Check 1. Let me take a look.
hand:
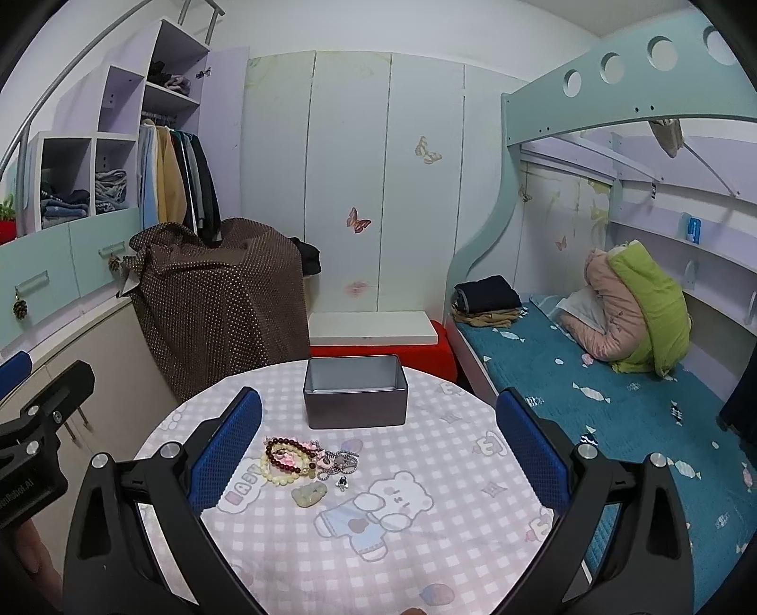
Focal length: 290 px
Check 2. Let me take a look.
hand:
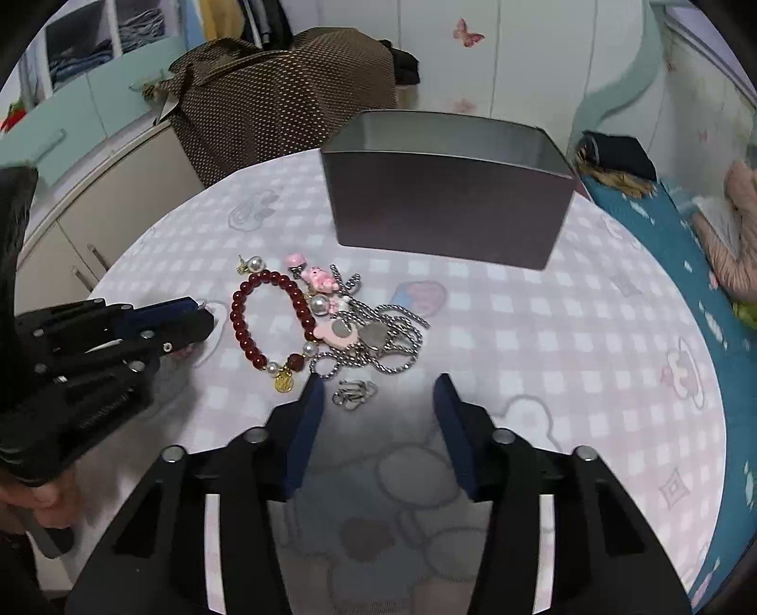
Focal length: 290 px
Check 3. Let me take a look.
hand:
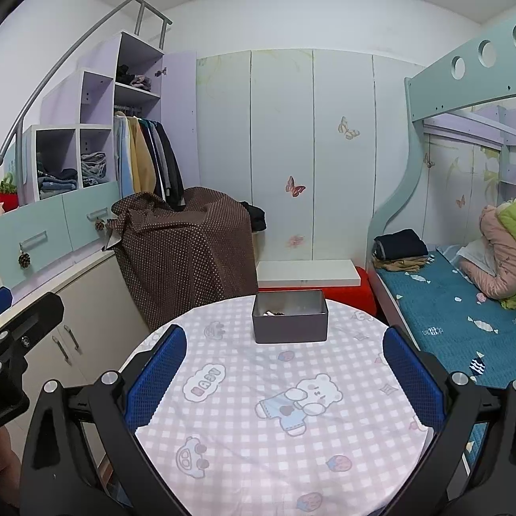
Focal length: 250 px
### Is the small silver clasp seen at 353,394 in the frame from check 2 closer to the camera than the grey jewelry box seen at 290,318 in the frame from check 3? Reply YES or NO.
YES

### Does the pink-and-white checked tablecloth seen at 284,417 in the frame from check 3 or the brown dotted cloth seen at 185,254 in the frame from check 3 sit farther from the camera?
the brown dotted cloth

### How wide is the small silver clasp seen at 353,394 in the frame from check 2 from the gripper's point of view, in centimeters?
around 1.3 cm

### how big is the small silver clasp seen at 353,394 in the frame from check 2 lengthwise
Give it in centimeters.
around 1.9 cm

